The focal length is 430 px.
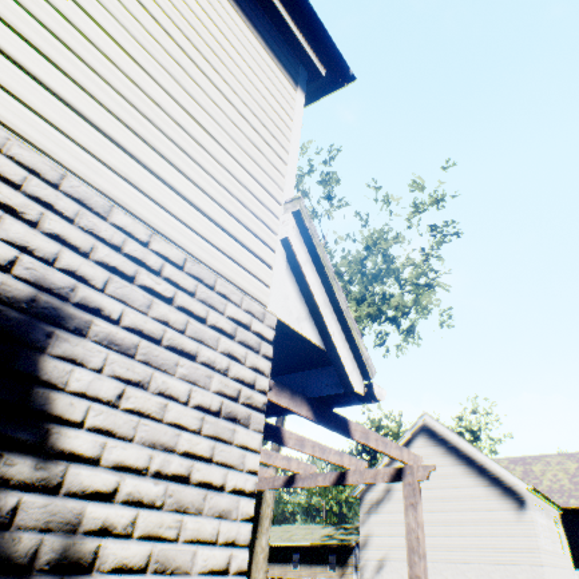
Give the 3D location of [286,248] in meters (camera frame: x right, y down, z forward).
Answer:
(-0.01, -0.35, 3.48)

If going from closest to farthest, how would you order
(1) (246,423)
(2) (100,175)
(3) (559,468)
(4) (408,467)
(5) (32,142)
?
(5) (32,142), (2) (100,175), (1) (246,423), (4) (408,467), (3) (559,468)

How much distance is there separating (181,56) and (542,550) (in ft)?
92.6

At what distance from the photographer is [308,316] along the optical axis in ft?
11.8

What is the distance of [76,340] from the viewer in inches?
78.4

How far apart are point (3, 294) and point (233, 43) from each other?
296 cm

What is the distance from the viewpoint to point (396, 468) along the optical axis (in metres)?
5.32

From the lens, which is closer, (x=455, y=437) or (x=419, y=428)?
(x=455, y=437)

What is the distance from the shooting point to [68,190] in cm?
211

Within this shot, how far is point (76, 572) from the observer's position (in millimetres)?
1813

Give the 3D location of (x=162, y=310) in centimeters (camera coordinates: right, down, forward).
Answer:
(-67, 10, 240)

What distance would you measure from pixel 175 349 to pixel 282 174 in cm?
204

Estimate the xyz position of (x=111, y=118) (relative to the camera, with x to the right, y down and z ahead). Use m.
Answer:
(-0.98, -0.97, 2.40)

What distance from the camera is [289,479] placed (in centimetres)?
616

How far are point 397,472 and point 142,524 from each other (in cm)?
394

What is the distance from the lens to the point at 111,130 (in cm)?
238

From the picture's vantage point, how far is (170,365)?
2.36 m

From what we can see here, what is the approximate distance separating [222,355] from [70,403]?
92cm

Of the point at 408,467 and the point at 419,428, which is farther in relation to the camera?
the point at 419,428

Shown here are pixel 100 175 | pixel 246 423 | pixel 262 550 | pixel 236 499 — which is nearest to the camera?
pixel 100 175

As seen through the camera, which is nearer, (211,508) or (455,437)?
(211,508)

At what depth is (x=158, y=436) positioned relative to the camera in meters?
2.21

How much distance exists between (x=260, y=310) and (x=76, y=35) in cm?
197
